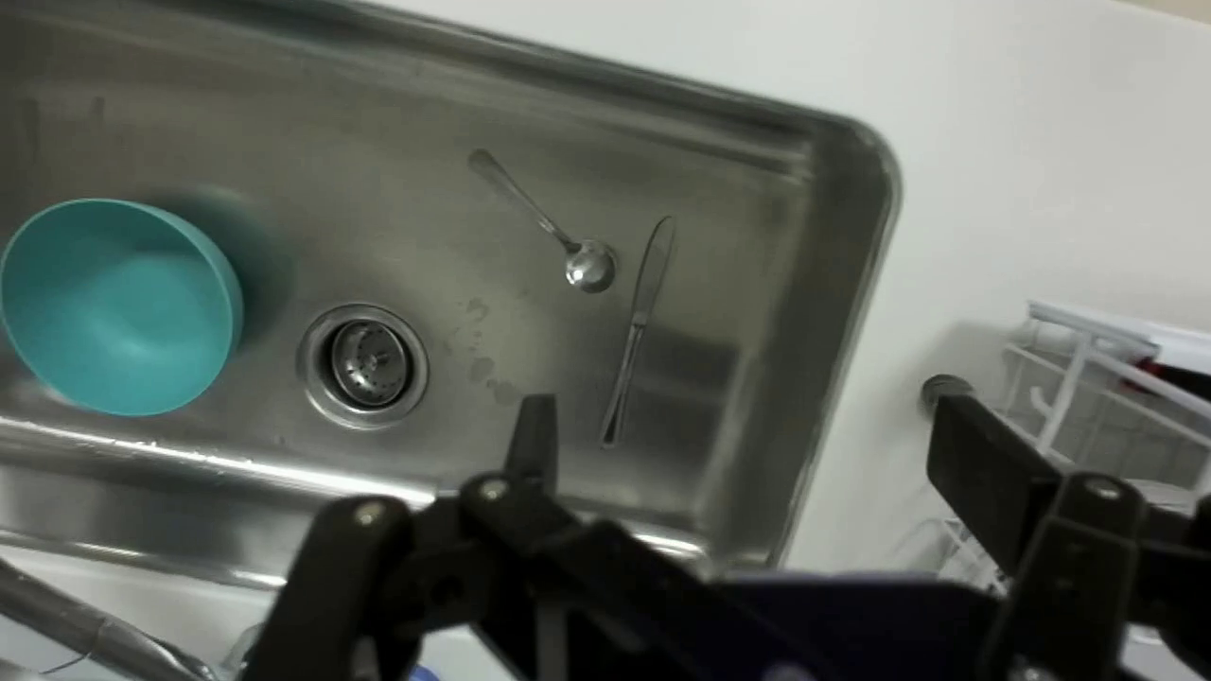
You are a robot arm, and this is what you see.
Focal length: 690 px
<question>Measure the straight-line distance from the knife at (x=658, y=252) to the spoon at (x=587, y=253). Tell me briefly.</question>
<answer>Measured point to point, the knife at (x=658, y=252) and the spoon at (x=587, y=253) are 6.1 cm apart.</answer>
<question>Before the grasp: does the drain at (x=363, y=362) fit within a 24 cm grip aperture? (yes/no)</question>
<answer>Yes.</answer>
